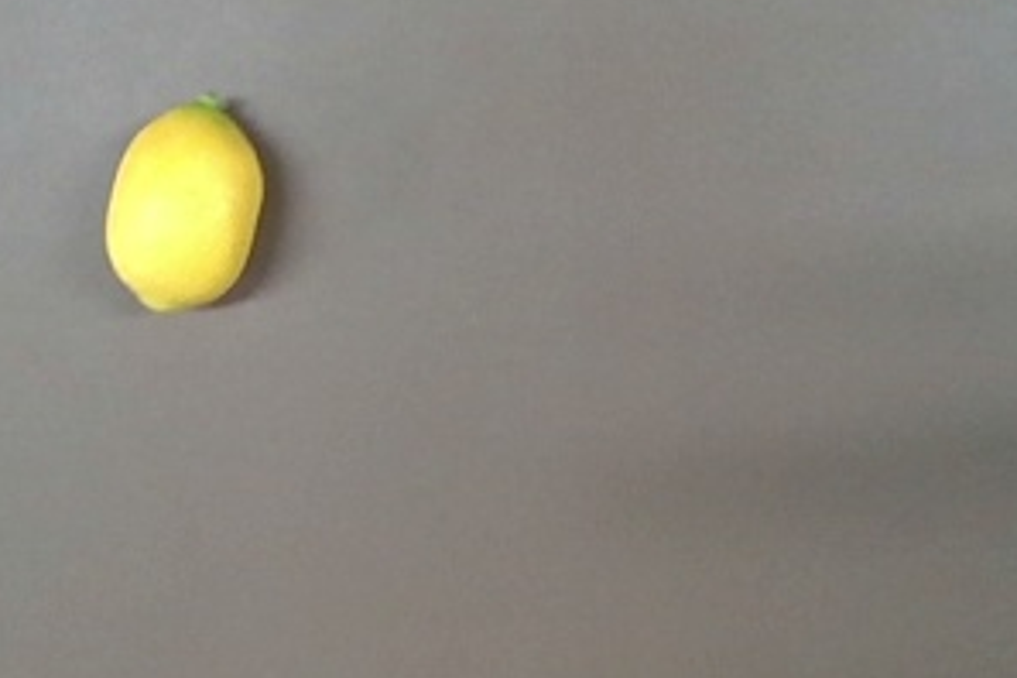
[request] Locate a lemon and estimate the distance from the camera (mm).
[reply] [186, 207], 544 mm
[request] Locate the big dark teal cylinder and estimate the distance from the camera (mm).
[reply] I don't see a big dark teal cylinder.
